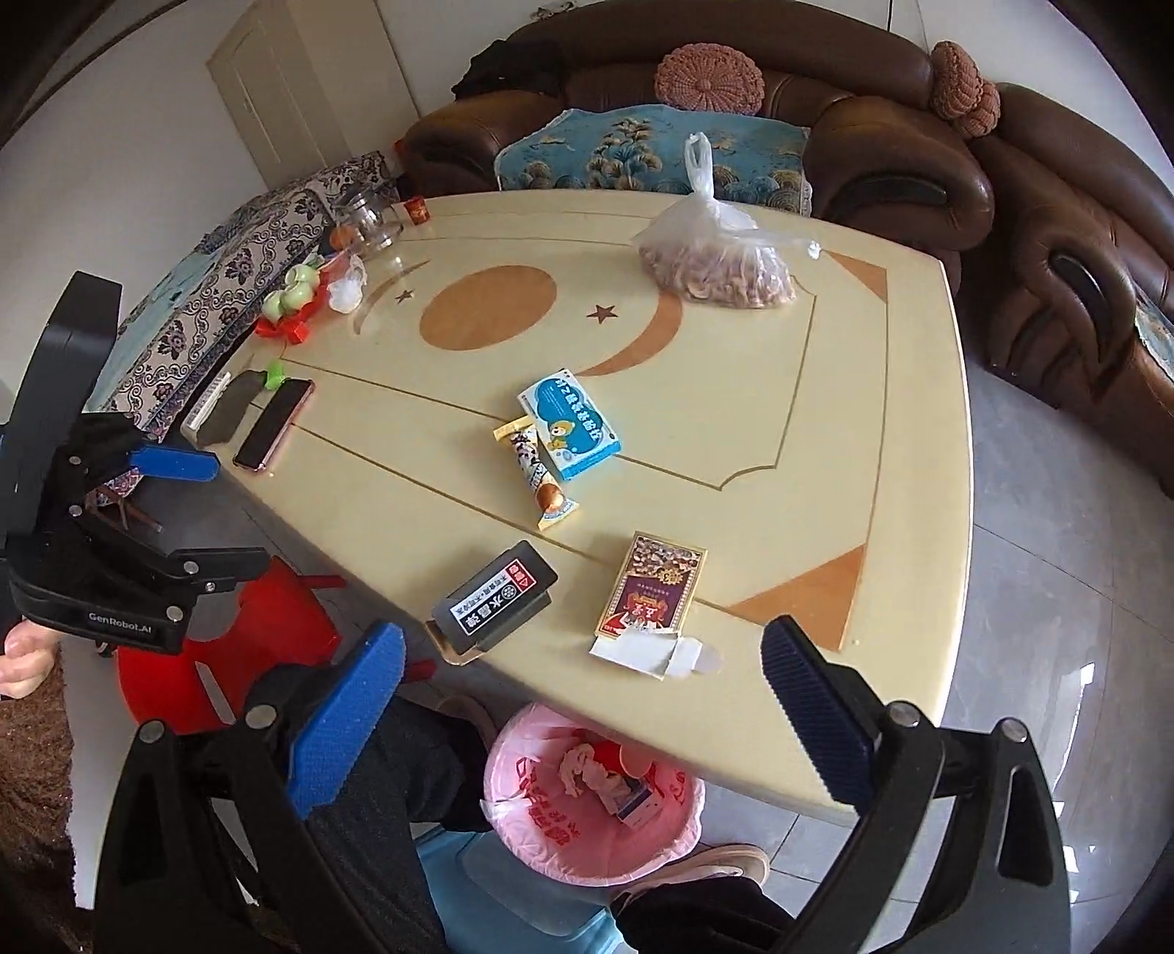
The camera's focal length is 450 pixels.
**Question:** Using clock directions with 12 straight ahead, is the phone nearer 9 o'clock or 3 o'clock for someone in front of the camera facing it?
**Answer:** 3 o'clock

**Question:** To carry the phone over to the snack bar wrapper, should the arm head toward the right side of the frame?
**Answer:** yes

